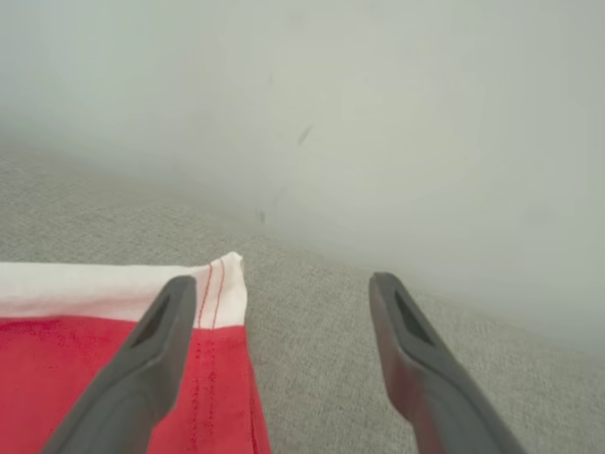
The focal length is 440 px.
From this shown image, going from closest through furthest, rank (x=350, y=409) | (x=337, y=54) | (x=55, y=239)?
(x=350, y=409) → (x=55, y=239) → (x=337, y=54)

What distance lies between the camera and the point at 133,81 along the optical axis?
395 mm

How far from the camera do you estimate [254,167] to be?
39.2 cm

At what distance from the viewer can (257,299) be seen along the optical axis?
0.185 m

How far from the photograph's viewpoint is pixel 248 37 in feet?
1.106

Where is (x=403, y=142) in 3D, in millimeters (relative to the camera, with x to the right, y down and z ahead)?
(74, -61, 332)

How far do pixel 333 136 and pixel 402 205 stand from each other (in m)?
0.077

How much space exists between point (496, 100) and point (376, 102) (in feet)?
0.258

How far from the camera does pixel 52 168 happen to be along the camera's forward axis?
0.258m

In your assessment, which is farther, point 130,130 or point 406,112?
point 130,130

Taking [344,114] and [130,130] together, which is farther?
[130,130]

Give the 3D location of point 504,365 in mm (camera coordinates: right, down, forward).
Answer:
(81, 56, 173)

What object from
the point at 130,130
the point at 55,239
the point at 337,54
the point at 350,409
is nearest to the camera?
the point at 350,409

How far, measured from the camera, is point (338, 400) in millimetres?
146

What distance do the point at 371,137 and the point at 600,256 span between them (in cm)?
18.7

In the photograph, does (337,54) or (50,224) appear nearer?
(50,224)

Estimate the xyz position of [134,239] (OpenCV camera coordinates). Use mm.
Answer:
(-80, 6, 209)

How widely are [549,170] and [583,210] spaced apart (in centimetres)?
3.9

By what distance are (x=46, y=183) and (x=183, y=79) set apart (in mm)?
170

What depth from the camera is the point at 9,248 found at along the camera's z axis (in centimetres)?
19.0

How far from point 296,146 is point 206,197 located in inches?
4.44

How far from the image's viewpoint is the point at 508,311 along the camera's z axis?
0.363 m

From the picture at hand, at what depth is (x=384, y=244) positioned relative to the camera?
378mm
